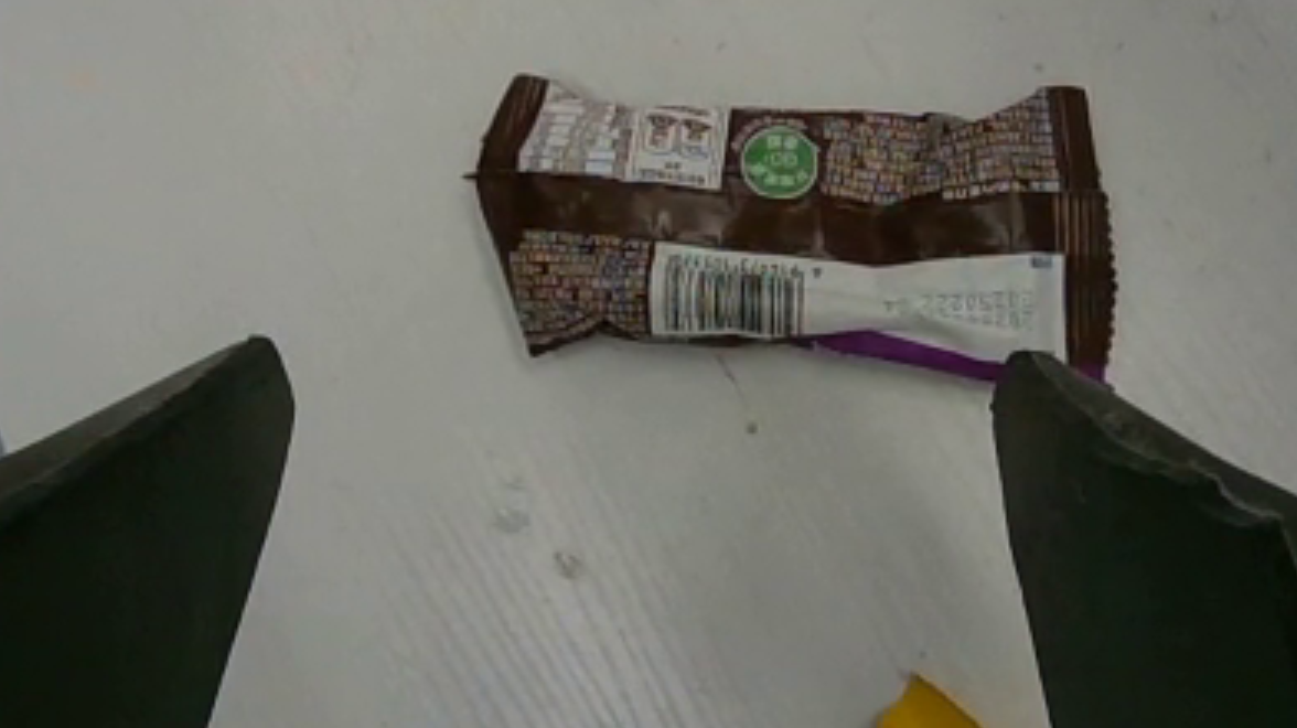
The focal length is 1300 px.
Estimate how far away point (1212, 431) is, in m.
0.257
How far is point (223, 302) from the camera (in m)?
0.299
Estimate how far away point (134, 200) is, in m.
0.309
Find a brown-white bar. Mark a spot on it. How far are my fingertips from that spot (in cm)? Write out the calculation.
Where the fingertips would meet: pixel (637, 382), depth: about 14.9 cm
Brown-white bar: pixel (792, 229), depth: about 26.3 cm
Ahead = object depth - fingertip depth = 26.3 - 14.9 = 11.4 cm
Right of the fingertips: about 2.6 cm
Down from the fingertips: about -1.8 cm
Distance = sqrt(ahead^2 + right^2 + down^2) = sqrt(11.4^2 + 2.6^2 + (-1.8)^2) = 11.8 cm
